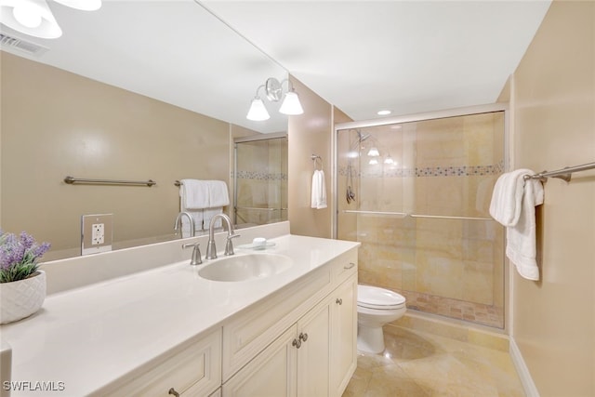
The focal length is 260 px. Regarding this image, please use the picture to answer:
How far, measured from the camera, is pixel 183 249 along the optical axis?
121 cm

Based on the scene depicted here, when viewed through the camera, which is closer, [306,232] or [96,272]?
[96,272]

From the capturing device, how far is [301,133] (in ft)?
7.03

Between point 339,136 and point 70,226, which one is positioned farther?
point 339,136

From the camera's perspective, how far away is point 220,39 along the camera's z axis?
1.43 m

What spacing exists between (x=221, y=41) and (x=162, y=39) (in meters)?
0.35

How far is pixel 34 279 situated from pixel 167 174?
60 centimetres

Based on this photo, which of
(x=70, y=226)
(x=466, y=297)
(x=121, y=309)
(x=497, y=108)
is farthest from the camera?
(x=466, y=297)

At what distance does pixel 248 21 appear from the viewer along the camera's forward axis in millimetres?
1379

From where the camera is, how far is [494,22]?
1352 mm

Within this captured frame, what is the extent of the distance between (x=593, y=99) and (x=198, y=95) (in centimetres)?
161

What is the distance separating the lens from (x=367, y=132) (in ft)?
9.66

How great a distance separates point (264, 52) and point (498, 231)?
2.47 m

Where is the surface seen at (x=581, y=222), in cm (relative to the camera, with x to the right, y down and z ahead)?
(107, 9, 96)

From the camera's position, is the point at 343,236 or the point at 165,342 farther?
the point at 343,236

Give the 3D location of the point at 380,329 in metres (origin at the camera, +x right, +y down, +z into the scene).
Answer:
(0.66, 1.04, 2.03)

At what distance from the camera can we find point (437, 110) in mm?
2594

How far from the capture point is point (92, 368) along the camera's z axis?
48 cm

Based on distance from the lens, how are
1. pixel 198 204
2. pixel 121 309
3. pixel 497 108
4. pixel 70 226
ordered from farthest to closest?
pixel 497 108
pixel 198 204
pixel 70 226
pixel 121 309

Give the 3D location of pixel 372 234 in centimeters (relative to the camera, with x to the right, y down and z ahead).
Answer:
(88, 43, 302)

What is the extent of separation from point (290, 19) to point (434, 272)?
2720 mm

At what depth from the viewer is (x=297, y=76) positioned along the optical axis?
199 centimetres

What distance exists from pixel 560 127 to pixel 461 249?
181cm
